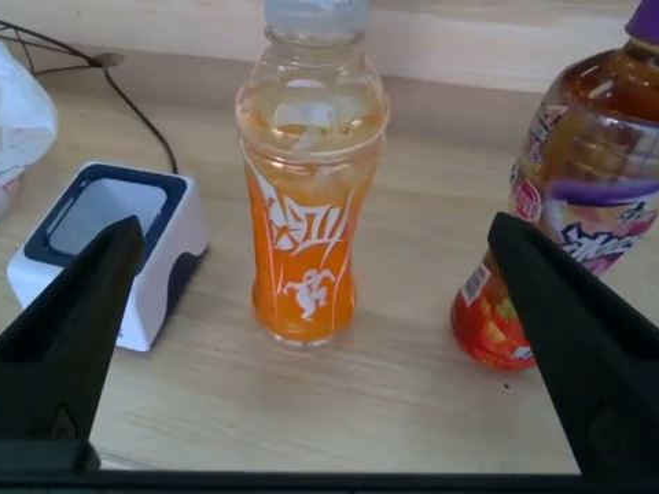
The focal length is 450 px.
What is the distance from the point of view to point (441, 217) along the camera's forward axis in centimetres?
40.0

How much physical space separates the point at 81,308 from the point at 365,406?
22.5 cm

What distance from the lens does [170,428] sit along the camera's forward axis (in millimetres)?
264

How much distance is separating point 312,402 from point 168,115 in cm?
37.1

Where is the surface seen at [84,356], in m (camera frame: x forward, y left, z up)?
(0.082, 0.047, -0.021)

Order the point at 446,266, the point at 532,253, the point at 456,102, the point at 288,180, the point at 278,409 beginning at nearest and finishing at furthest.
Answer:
the point at 532,253, the point at 288,180, the point at 278,409, the point at 446,266, the point at 456,102

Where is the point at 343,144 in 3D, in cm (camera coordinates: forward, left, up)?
(18.6, -0.6, 4.2)

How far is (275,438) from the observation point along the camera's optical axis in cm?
26.4

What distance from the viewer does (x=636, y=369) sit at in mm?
80

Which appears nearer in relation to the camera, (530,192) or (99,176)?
(530,192)

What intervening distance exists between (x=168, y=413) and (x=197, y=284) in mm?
99

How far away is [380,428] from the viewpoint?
0.272m

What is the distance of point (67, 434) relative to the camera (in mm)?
75

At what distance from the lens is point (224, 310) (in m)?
0.321

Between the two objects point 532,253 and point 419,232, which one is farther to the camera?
point 419,232

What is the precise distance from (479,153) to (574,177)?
0.283 meters

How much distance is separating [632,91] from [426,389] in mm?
193

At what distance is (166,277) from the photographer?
0.293m

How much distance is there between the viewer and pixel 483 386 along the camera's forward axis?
0.294m

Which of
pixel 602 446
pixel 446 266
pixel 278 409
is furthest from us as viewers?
pixel 446 266

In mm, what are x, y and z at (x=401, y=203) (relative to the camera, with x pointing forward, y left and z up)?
(409, -63, 38)

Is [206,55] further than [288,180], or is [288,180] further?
[206,55]

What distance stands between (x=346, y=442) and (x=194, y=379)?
10.4 centimetres
